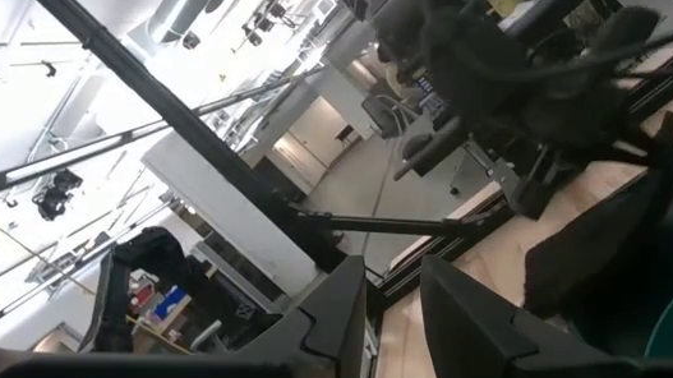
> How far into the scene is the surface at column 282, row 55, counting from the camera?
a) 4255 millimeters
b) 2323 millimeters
a) 4255 millimeters
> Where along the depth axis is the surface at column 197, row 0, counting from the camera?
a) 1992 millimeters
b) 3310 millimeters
b) 3310 millimeters
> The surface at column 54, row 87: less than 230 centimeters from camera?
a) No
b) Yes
a) No
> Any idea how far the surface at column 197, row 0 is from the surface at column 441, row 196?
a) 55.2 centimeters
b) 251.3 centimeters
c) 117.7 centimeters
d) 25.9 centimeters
b) 251.3 centimeters
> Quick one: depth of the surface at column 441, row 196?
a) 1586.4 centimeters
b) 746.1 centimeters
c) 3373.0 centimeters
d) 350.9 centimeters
d) 350.9 centimeters
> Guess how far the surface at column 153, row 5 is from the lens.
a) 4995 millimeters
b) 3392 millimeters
b) 3392 millimeters
